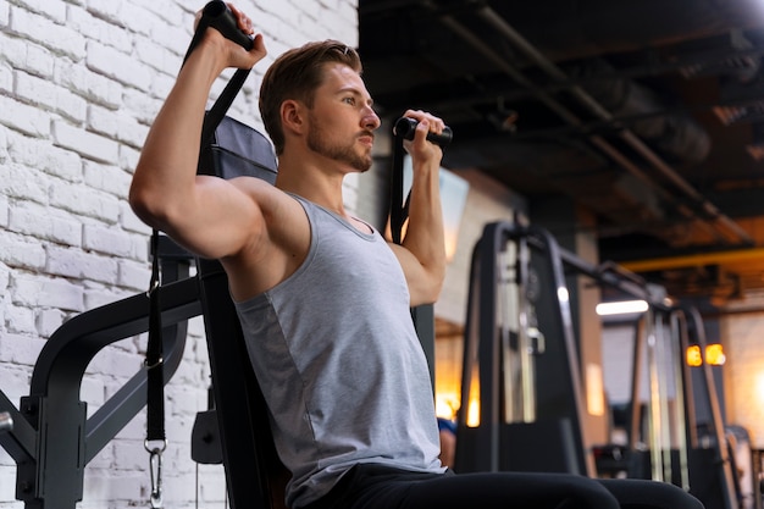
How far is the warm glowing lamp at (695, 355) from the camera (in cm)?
738.3
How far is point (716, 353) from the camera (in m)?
8.133
